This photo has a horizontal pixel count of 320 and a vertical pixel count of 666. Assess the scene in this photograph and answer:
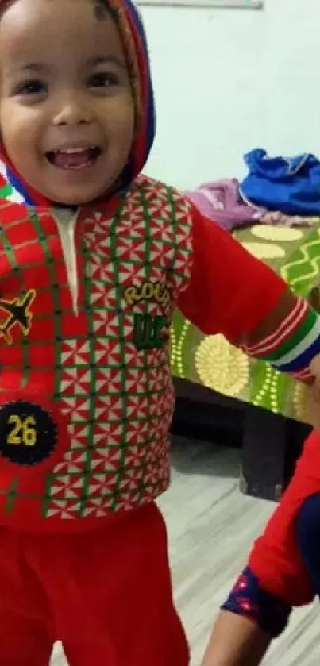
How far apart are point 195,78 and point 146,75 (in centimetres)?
123

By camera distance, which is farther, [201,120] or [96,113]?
[201,120]

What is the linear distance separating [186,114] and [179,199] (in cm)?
122

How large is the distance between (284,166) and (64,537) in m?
1.13

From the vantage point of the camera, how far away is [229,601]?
1.05 meters

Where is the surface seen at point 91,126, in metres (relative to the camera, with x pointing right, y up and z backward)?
(-0.05, 0.15, -0.77)

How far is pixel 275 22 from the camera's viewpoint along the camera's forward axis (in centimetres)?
189

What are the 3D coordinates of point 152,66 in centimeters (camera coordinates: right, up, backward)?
(-1, 53, -204)

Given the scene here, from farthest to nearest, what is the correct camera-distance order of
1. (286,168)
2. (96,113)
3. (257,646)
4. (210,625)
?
(286,168) > (210,625) > (257,646) > (96,113)

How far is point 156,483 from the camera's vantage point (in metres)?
0.86

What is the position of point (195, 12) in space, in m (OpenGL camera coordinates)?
(0.07, 0.61, -1.97)

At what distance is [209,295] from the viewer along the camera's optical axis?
0.86m

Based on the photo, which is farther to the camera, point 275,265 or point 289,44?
point 289,44

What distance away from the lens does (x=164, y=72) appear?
203cm

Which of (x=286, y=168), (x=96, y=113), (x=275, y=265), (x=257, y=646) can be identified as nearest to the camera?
(x=96, y=113)

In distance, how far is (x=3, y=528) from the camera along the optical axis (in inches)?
32.8

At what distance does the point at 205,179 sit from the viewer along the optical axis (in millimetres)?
2039

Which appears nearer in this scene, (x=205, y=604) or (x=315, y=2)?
(x=205, y=604)

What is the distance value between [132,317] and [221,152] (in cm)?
125

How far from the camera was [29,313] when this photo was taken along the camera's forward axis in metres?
0.79

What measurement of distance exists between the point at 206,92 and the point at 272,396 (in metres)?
0.75

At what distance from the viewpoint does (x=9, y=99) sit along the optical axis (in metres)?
0.78

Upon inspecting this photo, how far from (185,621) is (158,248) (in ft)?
2.10
